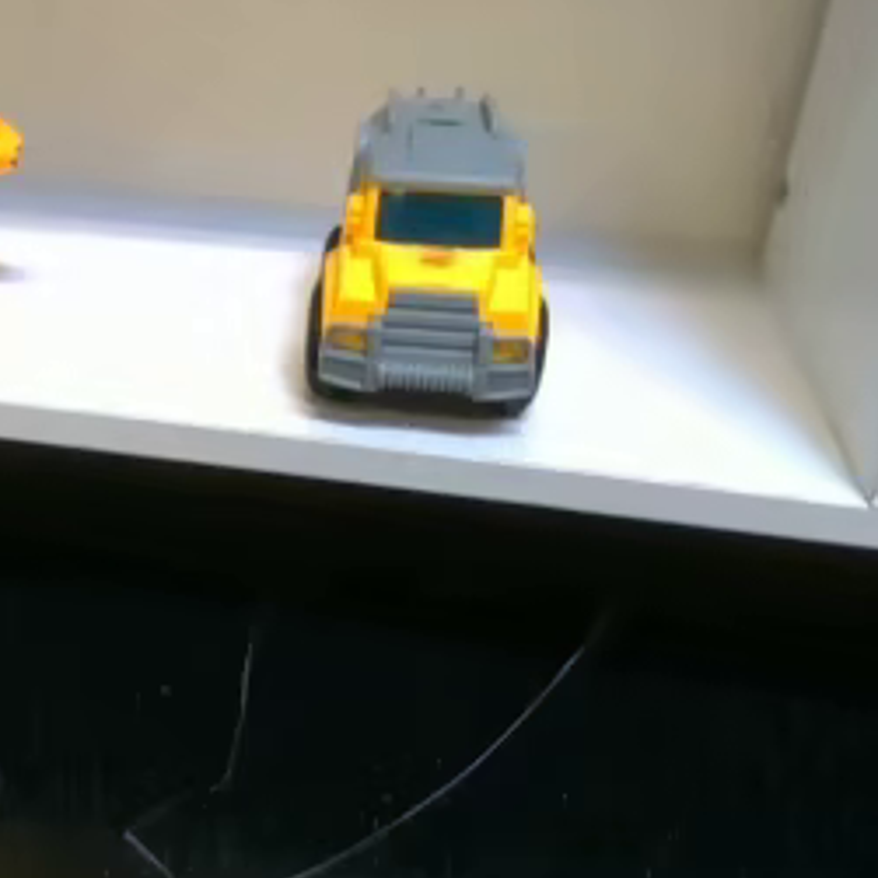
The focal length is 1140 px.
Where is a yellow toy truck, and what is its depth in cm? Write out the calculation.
Pixel: (432, 320)
Opposite edges: (330, 240), (532, 260)
Apparent span = sqrt((532 - 330)^2 + (260 - 240)^2) = 203 px
Real span: about 5.3 cm
Distance from the camera = focal length * real span / apparent span = 1140 * 5.3 / 203 = 29.8 cm
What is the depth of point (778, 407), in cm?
32.7
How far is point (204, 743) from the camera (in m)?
0.332
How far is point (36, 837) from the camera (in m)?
0.300
